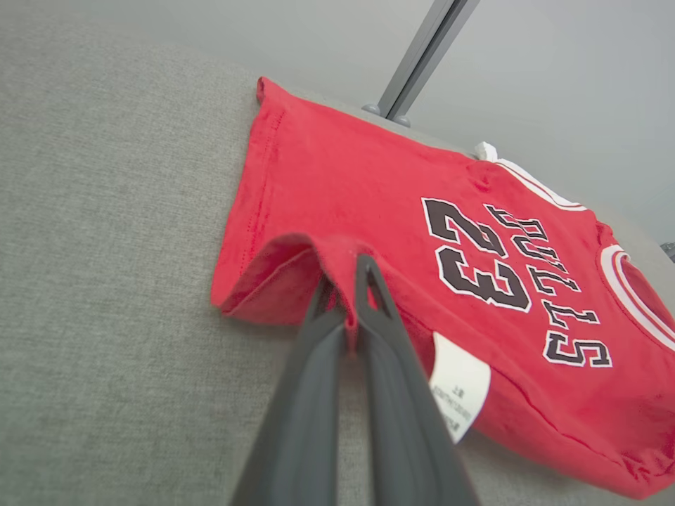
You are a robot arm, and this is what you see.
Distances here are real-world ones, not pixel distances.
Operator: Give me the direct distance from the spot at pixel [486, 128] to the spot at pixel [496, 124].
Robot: 2 cm
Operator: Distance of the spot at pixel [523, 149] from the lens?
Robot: 74 cm
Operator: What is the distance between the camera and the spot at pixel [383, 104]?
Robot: 65 cm
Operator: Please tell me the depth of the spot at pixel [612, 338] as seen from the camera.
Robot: 27 cm
